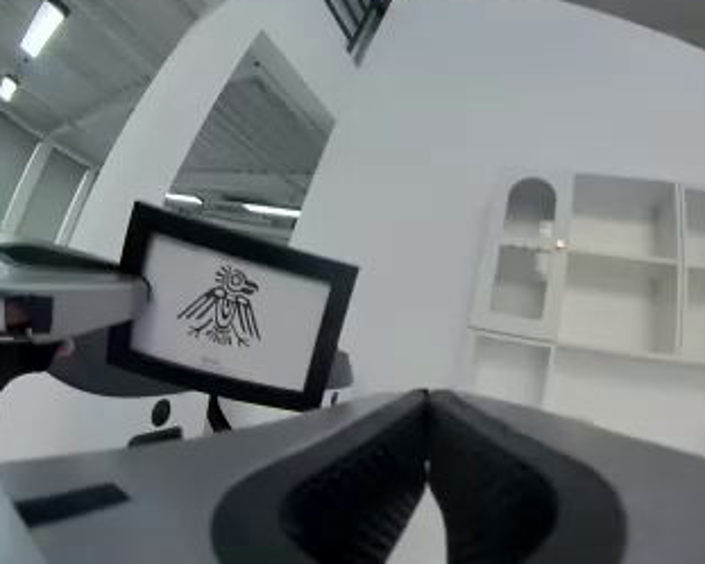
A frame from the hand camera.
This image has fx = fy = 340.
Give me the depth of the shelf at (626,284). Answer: 1.04 m
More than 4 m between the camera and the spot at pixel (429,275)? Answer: no
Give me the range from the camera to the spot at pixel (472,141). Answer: 1.52 m
